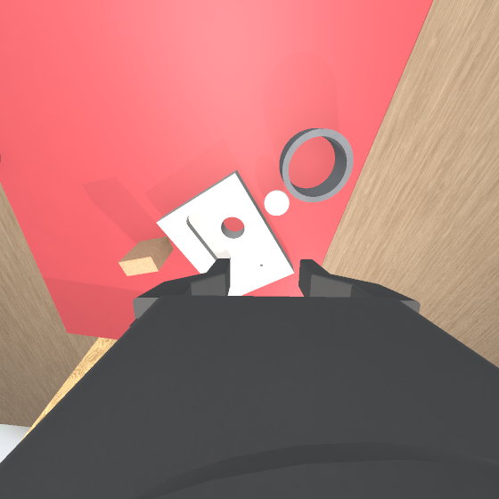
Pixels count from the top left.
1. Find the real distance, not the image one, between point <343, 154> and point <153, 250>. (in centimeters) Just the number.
32.0
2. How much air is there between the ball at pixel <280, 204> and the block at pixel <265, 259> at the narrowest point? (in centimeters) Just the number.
1.1
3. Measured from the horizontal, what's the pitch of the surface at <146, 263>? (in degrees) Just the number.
1
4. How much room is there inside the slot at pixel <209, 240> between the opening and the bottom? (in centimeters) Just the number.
1.3
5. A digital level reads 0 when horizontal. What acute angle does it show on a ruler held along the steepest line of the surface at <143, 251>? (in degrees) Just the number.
90
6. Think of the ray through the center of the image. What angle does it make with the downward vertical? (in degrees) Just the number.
31
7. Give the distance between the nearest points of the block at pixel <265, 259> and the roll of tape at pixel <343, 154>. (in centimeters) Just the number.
5.5
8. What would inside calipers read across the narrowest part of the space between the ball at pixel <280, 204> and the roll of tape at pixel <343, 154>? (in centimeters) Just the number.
0.8
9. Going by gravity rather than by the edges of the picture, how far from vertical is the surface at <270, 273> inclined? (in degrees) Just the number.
90
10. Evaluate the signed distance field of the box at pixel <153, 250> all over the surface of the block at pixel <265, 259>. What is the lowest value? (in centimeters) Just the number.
1.9
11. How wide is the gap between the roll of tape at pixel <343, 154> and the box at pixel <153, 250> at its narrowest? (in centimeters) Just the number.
23.1
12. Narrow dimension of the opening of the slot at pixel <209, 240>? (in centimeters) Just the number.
3.1
